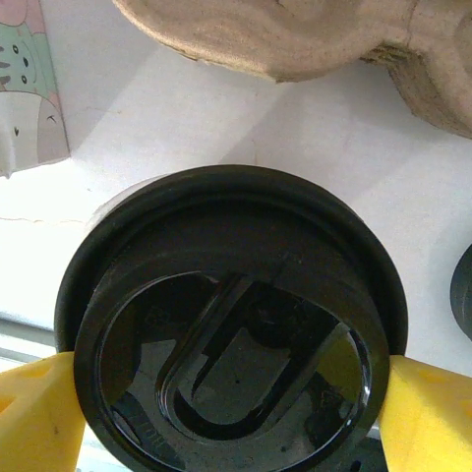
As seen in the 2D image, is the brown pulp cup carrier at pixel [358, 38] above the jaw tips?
yes
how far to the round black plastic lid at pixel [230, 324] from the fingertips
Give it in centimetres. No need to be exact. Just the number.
2
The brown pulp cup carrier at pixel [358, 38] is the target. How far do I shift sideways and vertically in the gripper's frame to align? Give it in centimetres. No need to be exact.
right: 4, up: 7
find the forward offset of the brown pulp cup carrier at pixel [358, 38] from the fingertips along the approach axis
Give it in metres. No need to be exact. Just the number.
0.06
